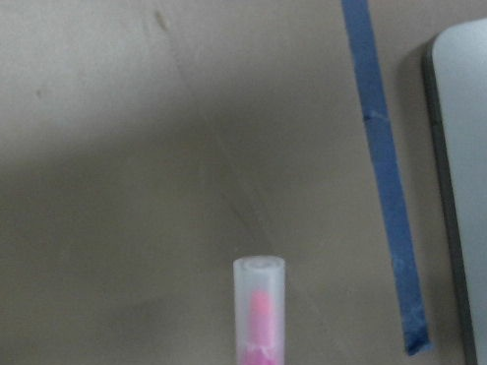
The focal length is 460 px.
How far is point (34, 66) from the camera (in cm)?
17.7
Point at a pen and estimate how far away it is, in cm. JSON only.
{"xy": [258, 274], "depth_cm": 14.2}
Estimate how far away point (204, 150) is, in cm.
18.3
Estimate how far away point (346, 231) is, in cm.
18.9
